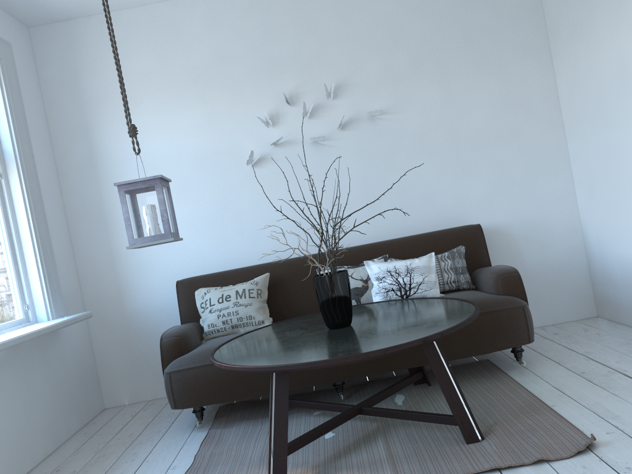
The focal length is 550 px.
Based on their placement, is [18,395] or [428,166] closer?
[18,395]

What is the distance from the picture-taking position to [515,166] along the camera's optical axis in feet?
13.0

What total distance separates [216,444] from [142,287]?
5.20 ft

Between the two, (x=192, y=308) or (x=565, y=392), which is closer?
(x=565, y=392)

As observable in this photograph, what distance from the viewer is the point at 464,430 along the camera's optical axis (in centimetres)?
227

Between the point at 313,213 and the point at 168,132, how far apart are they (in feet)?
3.92

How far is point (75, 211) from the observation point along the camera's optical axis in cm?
397

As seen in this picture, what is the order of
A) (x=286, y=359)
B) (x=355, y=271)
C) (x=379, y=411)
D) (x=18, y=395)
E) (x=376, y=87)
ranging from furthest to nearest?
1. (x=376, y=87)
2. (x=355, y=271)
3. (x=18, y=395)
4. (x=379, y=411)
5. (x=286, y=359)

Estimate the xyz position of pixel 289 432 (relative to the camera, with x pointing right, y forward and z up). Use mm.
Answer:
(-132, 2753, -935)

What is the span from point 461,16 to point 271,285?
92.6 inches

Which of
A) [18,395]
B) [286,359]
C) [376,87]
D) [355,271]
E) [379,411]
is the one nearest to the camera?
[286,359]

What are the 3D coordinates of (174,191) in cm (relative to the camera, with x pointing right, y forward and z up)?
(-103, 396, 41)

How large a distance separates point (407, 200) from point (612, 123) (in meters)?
1.37

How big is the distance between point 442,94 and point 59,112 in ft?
9.08

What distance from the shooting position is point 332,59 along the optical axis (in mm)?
3930

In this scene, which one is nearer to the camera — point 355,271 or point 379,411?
point 379,411

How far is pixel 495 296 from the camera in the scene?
312 cm

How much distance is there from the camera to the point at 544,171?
3.95 m

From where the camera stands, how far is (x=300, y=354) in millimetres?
2239

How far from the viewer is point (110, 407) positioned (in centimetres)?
401

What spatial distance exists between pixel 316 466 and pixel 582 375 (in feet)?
4.85

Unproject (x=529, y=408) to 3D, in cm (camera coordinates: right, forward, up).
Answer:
(98, 251, -74)

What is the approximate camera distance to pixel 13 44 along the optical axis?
12.0 feet
